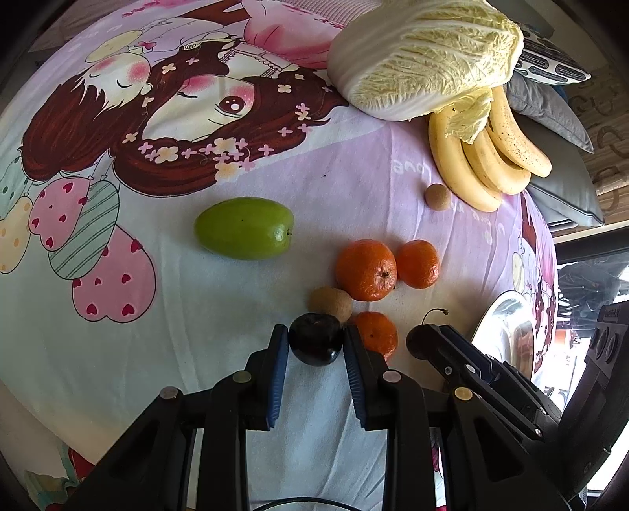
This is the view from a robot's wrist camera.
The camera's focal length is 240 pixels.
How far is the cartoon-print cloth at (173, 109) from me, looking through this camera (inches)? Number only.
5

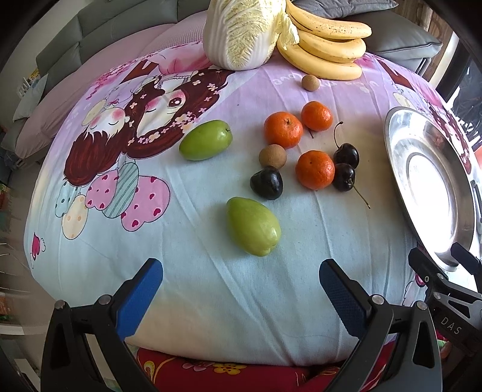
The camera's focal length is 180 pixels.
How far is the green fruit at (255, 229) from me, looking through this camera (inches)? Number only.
5

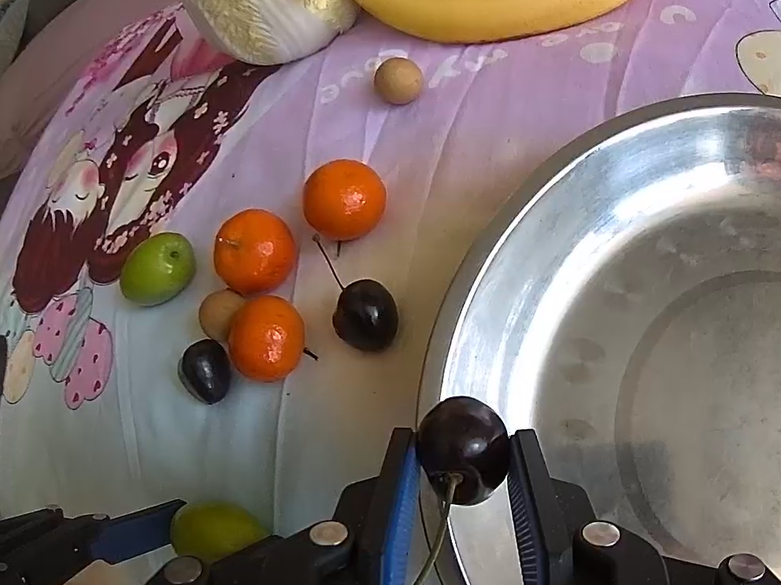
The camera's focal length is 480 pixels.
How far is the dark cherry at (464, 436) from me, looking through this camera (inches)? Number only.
4

